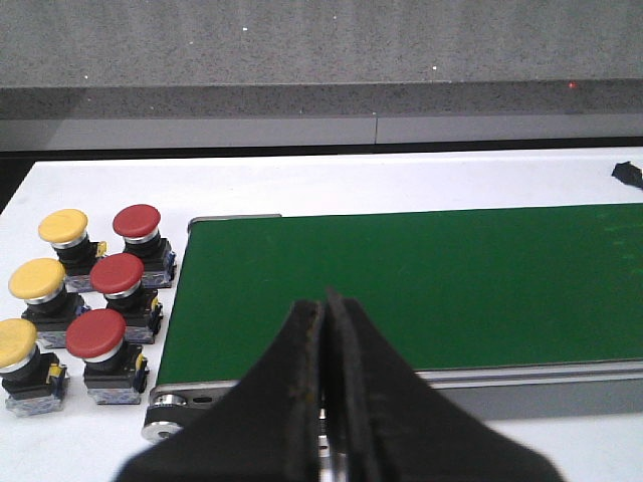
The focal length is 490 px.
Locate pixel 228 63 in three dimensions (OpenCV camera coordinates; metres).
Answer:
(-0.109, -0.179, 0.572)

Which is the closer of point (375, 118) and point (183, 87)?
point (183, 87)

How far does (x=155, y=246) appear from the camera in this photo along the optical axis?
428mm

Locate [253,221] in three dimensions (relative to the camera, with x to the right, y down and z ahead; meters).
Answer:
(-0.058, 0.002, 0.416)

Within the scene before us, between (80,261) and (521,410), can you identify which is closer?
(521,410)

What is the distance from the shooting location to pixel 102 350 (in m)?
0.323

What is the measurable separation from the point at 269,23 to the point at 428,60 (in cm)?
22.7

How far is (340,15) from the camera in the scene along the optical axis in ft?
2.243

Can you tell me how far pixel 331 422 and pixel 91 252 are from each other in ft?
1.289

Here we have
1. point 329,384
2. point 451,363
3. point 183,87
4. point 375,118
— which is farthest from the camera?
point 375,118

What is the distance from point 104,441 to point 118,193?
0.283 meters

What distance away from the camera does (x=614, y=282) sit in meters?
0.361

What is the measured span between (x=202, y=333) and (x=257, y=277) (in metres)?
0.059

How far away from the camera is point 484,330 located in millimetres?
333

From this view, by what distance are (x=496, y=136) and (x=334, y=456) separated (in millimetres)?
560

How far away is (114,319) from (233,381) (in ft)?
0.320

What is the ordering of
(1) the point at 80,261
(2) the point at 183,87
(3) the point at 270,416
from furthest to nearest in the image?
(2) the point at 183,87 → (1) the point at 80,261 → (3) the point at 270,416

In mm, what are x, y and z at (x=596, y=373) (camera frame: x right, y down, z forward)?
(175, 99, 319)

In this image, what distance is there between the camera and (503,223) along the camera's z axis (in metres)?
0.410

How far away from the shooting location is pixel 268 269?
0.378m

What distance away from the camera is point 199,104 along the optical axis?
55.4 centimetres

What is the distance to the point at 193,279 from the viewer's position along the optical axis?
1.221 feet

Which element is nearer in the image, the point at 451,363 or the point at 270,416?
the point at 270,416
